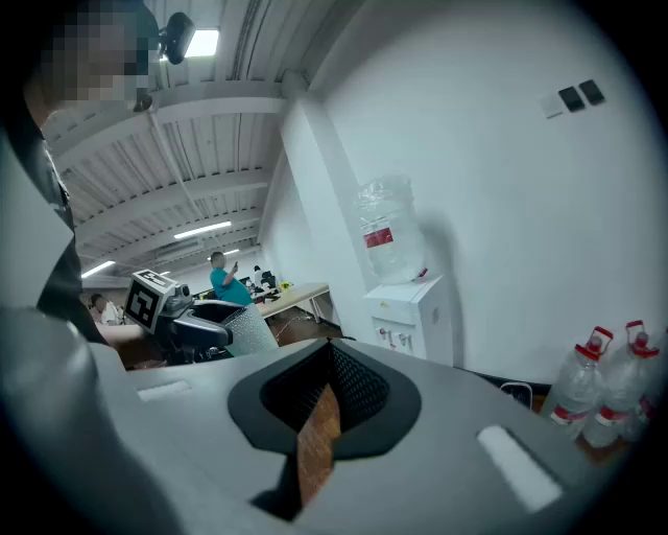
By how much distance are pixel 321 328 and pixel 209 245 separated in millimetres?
4503

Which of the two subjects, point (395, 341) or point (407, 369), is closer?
point (407, 369)

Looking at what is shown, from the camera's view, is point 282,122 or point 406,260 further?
point 282,122

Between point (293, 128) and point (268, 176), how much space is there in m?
1.671

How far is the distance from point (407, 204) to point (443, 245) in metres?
0.379

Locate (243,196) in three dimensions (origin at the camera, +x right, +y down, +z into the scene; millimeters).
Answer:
(-2068, -1552, 3149)

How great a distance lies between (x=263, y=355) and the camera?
79 millimetres

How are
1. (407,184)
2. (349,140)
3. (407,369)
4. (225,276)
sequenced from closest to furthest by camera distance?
(407,369) < (407,184) < (349,140) < (225,276)

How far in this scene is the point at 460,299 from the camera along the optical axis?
2.426 ft

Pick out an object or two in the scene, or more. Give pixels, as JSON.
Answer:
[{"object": "white water dispenser", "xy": [414, 313]}]

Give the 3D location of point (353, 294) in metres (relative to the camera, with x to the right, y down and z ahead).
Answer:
(0.148, 0.228, 1.214)

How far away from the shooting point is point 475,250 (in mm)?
621

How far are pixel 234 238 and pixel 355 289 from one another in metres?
5.091

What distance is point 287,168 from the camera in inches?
82.93

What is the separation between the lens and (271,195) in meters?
2.855

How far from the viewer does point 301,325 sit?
121.75 inches

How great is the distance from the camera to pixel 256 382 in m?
0.055

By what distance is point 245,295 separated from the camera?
2.196 m
